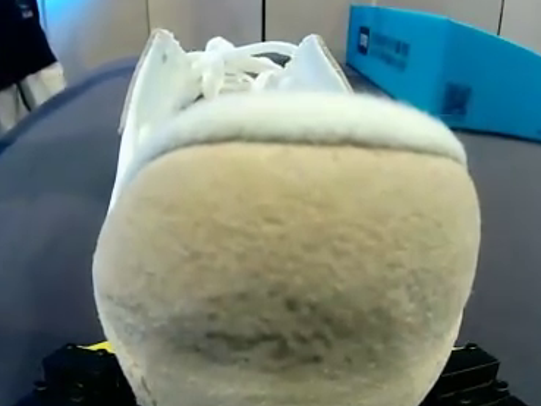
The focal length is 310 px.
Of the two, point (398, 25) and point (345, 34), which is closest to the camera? point (398, 25)
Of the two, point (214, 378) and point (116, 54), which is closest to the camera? point (214, 378)
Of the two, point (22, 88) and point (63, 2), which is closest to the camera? point (22, 88)
